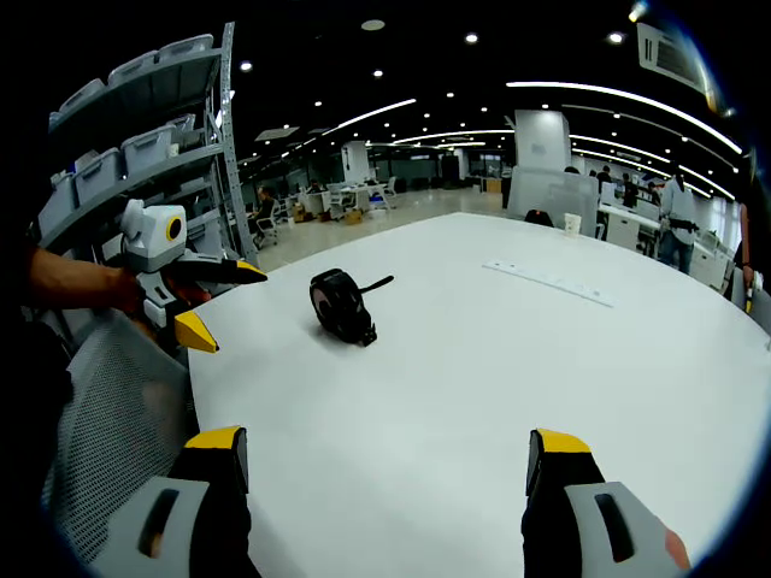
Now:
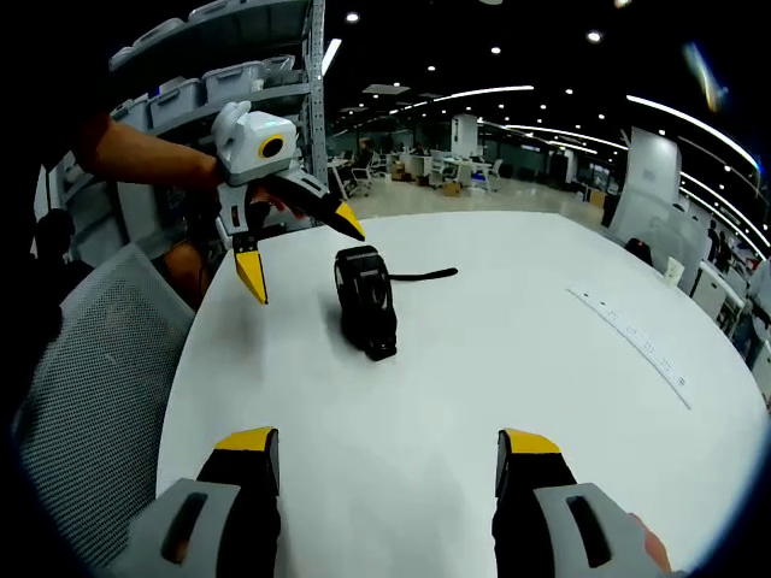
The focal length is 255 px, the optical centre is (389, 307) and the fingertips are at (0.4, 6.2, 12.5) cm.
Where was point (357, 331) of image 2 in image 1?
[347, 329]
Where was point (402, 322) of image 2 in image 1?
[371, 319]
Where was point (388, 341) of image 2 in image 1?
[370, 330]
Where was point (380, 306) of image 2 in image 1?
[356, 308]
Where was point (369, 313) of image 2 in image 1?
[351, 313]
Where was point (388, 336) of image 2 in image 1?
[368, 327]
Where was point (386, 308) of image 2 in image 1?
[360, 310]
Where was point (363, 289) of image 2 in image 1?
[344, 297]
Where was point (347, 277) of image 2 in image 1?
[329, 293]
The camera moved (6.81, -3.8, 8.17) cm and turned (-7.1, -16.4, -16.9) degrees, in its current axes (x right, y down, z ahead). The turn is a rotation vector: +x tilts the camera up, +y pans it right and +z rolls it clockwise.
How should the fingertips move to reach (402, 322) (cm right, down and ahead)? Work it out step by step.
In image 1: (371, 319)
Lens distortion: small
With the camera's turn undone = (371, 319) rotated by (7.1, 16.4, 16.9) degrees = (446, 293)
Disparity in x = 446 − 402 = 44 px
Pixels from centre = 446 − 389 = 57 px
Depth = (focal length × move right − pixels from centre × move ahead) / disparity = (255 × 6.81 − 57 × 8.17) / 44 = (1736.55 − 465.69) / 44 = 1270.86 / 44 = 28.9 cm
Right of the camera = (x − centre x) × depth / focal length = (402 − 389) × 28.9 / 255 = 1.5 cm
Down from the camera = (y − centre y) × depth / focal length = (322 − 307) × 28.9 / 255 = 1.7 cm
Offset = (right, down, depth) − fingertips = (1.5, 1.7, 28.9) − (0.4, 6.2, 12.5) = (1.1, -4.5, 16.4) cm
Between the fingers? no
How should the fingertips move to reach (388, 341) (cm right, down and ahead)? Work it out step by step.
In image 1: (370, 330)
Lens distortion: small
With the camera's turn undone = (370, 330) rotated by (7.1, 16.4, 16.9) degrees = (441, 303)
Disparity in x = 441 − 388 = 53 px
Pixels from centre = 441 − 389 = 52 px
Depth = (focal length × move right − pixels from centre × move ahead) / disparity = (255 × 6.81 − 52 × 8.17) / 53 = (1736.55 − 424.84) / 53 = 1311.71 / 53 = 24.7 cm
Right of the camera = (x − centre x) × depth / focal length = (388 − 389) × 24.7 / 255 = -0.1 cm
Down from the camera = (y − centre y) × depth / focal length = (341 − 307) × 24.7 / 255 = 3.3 cm
Offset = (right, down, depth) − fingertips = (-0.1, 3.3, 24.7) − (0.4, 6.2, 12.5) = (-0.5, -2.9, 12.2) cm
Between the fingers? no
